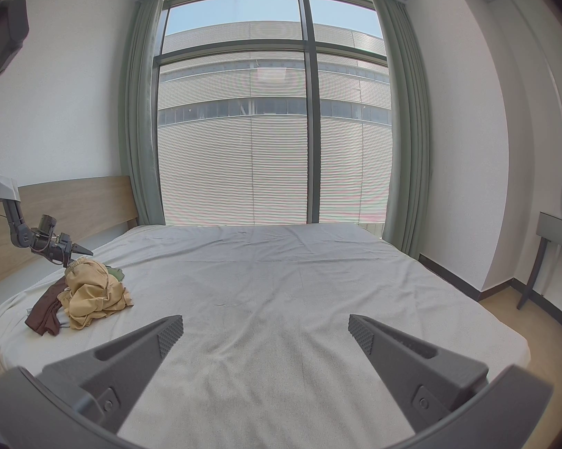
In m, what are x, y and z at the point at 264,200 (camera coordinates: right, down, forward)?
(-0.146, -0.212, 1.572)

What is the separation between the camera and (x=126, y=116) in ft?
3.52

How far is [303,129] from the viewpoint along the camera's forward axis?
1470 millimetres

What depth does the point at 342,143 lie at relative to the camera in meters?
1.43

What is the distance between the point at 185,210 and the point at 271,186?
2.691 ft

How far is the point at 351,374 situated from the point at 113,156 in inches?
78.91

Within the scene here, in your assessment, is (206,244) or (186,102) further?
(186,102)

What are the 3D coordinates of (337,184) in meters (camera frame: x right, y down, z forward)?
(0.494, -0.344, 1.501)

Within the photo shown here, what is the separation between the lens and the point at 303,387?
271 mm

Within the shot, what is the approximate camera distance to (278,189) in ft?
5.14

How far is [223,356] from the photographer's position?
0.34 metres

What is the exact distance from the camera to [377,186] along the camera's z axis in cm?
152.4

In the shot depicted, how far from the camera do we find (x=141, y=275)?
0.62 m

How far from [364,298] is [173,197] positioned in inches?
64.79

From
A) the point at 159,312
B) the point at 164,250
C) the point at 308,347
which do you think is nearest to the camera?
the point at 308,347

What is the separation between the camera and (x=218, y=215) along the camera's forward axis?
1550mm

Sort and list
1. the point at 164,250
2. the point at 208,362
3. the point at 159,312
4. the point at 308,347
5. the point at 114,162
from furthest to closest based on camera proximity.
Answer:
1. the point at 114,162
2. the point at 164,250
3. the point at 159,312
4. the point at 308,347
5. the point at 208,362

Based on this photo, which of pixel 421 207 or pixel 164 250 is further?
pixel 421 207

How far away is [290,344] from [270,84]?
5.952ft

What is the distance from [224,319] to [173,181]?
144.5 centimetres

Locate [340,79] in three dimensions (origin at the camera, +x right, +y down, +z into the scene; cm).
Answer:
(55.9, -129.4, 131.3)

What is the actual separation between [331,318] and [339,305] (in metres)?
0.07
